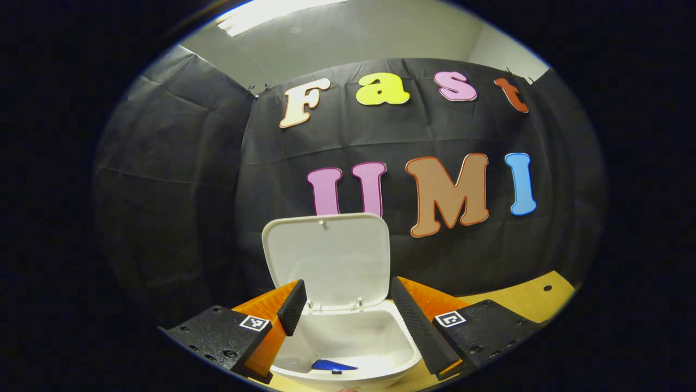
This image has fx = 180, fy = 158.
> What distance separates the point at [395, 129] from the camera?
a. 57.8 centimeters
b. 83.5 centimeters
a.
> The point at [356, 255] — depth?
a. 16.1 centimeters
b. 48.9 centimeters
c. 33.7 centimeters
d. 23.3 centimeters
d.
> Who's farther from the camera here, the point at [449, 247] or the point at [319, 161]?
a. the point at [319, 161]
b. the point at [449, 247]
a.
